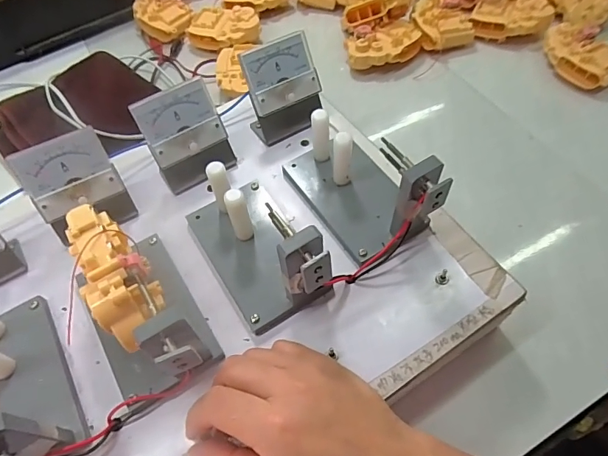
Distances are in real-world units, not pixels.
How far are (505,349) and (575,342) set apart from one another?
5.9 centimetres

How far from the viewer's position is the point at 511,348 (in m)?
0.369

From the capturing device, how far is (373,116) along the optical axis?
0.526 meters

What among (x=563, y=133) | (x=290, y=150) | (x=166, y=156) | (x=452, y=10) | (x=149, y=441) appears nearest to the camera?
(x=149, y=441)

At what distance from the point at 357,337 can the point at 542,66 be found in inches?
17.92

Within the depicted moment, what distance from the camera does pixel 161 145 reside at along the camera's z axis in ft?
1.168

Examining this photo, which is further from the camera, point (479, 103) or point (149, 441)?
point (479, 103)

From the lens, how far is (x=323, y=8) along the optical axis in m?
0.639

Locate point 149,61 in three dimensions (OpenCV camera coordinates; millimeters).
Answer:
(-211, -228, 589)

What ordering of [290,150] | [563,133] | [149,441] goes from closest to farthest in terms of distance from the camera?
[149,441] < [290,150] < [563,133]

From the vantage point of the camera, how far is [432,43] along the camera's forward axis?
558mm

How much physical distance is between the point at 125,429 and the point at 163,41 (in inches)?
20.50

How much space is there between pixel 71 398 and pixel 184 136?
212 mm

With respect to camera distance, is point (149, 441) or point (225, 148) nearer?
point (149, 441)

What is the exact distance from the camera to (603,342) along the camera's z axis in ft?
1.198

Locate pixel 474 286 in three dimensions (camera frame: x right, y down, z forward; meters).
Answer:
(0.127, 0.043, 0.321)

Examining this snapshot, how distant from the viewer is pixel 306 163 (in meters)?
0.381

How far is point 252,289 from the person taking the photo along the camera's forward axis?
1.060 feet

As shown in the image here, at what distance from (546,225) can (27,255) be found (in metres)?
0.469

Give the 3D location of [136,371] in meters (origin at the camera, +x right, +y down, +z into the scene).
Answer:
(-0.112, 0.096, 0.288)

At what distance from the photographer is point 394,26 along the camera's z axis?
56.1cm

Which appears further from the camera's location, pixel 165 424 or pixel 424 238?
pixel 424 238
